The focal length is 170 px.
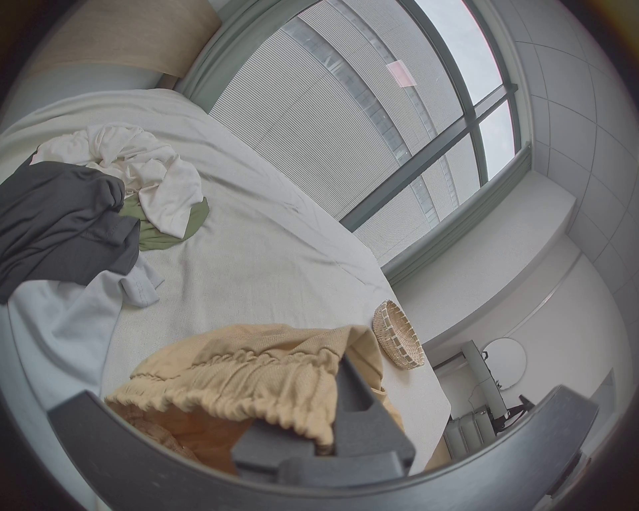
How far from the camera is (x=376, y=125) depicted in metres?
1.046

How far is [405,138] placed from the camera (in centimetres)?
113.8

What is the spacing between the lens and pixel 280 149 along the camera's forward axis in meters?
1.039

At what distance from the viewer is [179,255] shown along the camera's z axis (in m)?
0.220

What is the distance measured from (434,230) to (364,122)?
1.263 meters

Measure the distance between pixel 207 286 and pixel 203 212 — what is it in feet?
0.538

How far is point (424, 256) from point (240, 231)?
1.944 meters

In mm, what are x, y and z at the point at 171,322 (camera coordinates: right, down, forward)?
(-176, 81, 158)

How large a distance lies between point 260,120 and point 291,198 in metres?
0.631

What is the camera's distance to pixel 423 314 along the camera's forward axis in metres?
1.671

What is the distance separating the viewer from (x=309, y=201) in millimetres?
1068

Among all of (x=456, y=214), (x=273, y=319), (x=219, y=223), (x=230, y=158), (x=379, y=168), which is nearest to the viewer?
(x=273, y=319)

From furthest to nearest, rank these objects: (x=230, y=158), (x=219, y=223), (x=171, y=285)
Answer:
(x=230, y=158)
(x=219, y=223)
(x=171, y=285)

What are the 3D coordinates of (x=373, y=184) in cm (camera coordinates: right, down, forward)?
(46.9, -61.1, 137.0)

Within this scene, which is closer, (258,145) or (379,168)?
(258,145)

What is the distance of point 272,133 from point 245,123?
189mm

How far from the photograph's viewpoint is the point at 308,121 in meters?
0.960

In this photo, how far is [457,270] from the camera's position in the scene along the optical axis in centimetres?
158.7

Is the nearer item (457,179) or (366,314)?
(366,314)

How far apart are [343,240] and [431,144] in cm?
119.9

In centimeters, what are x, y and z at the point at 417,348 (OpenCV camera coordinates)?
(39.3, 36.7, 57.4)

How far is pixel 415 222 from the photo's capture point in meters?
1.582
